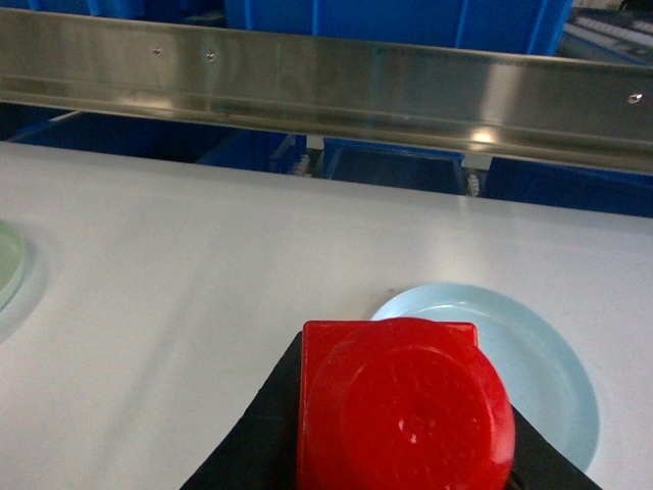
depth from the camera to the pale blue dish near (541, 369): 33 centimetres
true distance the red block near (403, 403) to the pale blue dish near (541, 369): 33 centimetres
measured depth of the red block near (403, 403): 6 centimetres
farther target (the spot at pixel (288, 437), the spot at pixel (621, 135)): The spot at pixel (621, 135)
